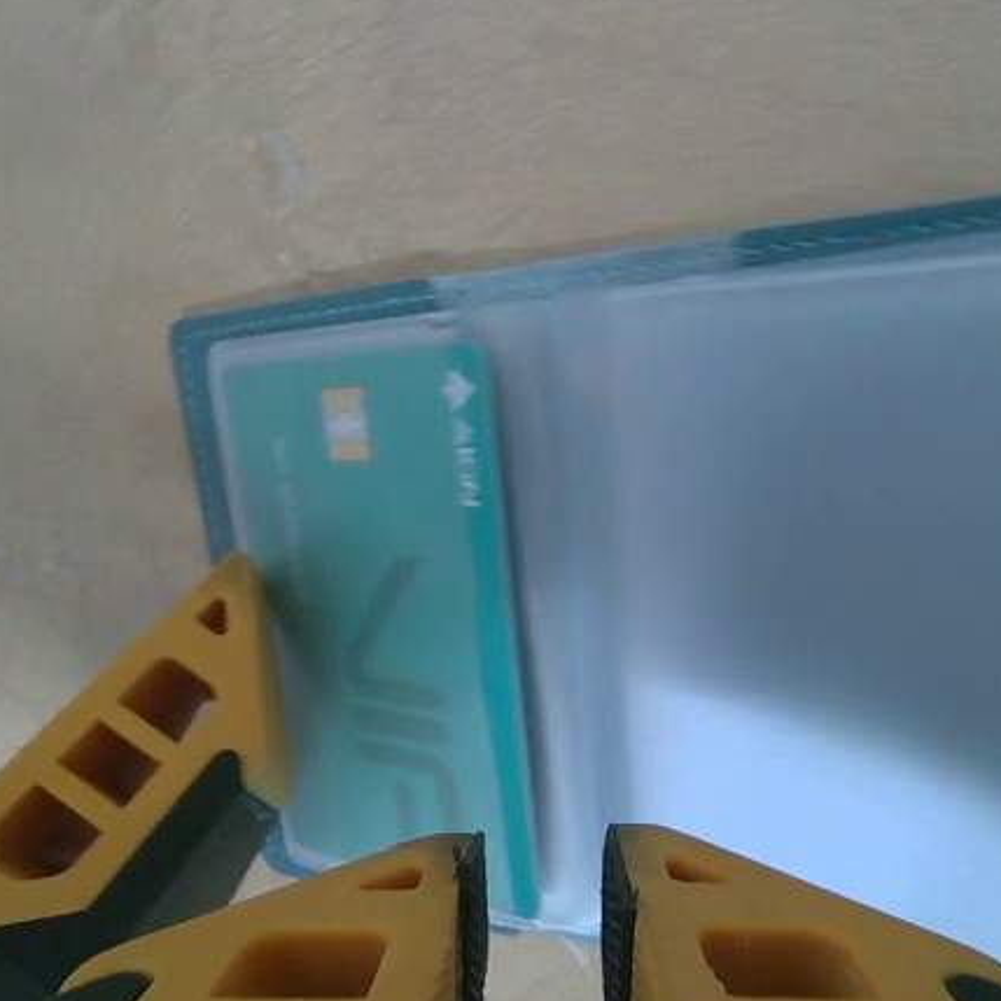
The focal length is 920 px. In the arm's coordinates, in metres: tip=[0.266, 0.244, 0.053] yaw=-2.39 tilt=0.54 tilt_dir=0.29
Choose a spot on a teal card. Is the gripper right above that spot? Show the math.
Teal card: pixel (397, 617)
Where the gripper would land: (673, 736)
Error right in the picture ≈ -0.044 m
Error up in the picture ≈ 0.010 m
Picture right, in the arm's axes = (cos(yaw), sin(yaw)) = (cos(-2.39), sin(-2.39)) = (-0.731, -0.683)
Picture up, in the arm's axes = (-sin(yaw), cos(yaw)) = (0.683, -0.731)
Move = error right × picture right + error up × picture up = -0.044 × (-0.731, -0.683) + 0.010 × (0.683, -0.731) = (0.039, 0.023) m
New position = tip + move = (0.266, 0.244) + (0.039, 0.023) = (0.305, 0.267) m
Distance to move = √(0.039² + 0.023²) = 0.045 m
Lined up (within 0.02 m)? 0.045 ≥ 0.02, so no
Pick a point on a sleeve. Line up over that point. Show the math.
Sleeve: pixel (871, 521)
Where the gripper would land: (673, 736)
Error right in the picture ≈ 0.024 m
Error up in the picture ≈ 0.033 m
Picture right, in the arm's axes = (cos(yaw), sin(yaw)) = (cos(-2.39), sin(-2.39)) = (-0.731, -0.683)
Picture up, in the arm's axes = (-sin(yaw), cos(yaw)) = (0.683, -0.731)
Move = error right × picture right + error up × picture up = 0.024 × (-0.731, -0.683) + 0.033 × (0.683, -0.731) = (0.005, -0.041) m
New position = tip + move = (0.266, 0.244) + (0.005, -0.041) = (0.271, 0.203) m
Distance to move = √(0.005² + (-0.041)²) = 0.041 m
Lined up before moving (within 0.02 m)? 0.041 ≥ 0.02, so no
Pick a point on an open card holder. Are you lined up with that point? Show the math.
Open card holder: pixel (736, 241)
Where the gripper would land: (673, 736)
Error right in the picture ≈ 0.005 m
Error up in the picture ≈ 0.064 m
Picture right, in the arm's axes = (cos(yaw), sin(yaw)) = (cos(-2.39), sin(-2.39)) = (-0.731, -0.683)
Picture up, in the arm's axes = (-sin(yaw), cos(yaw)) = (0.683, -0.731)
Move = error right × picture right + error up × picture up = 0.005 × (-0.731, -0.683) + 0.064 × (0.683, -0.731) = (0.040, -0.050) m
New position = tip + move = (0.266, 0.244) + (0.040, -0.050) = (0.306, 0.194) m
Distance to move = √(0.040² + (-0.050)²) = 0.064 m
Lined up (within 0.02 m)? 0.064 ≥ 0.02, so no
